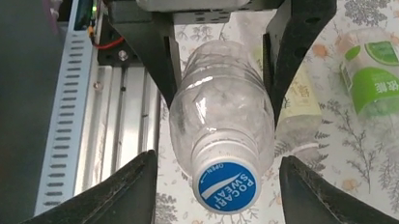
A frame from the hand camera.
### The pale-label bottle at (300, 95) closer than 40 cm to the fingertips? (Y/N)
Y.

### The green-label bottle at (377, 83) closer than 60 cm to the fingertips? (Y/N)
Y.

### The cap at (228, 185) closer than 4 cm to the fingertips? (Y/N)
Y.

